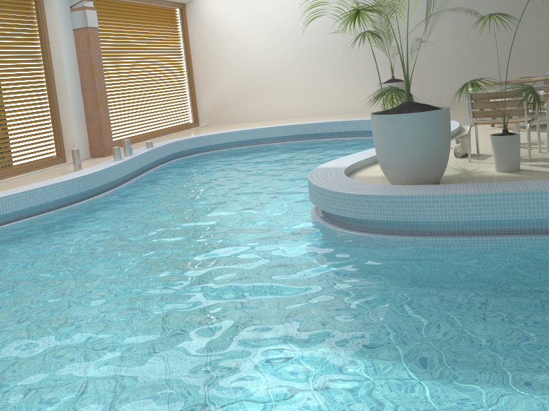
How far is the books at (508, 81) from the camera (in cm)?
657.7
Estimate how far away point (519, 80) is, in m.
6.536
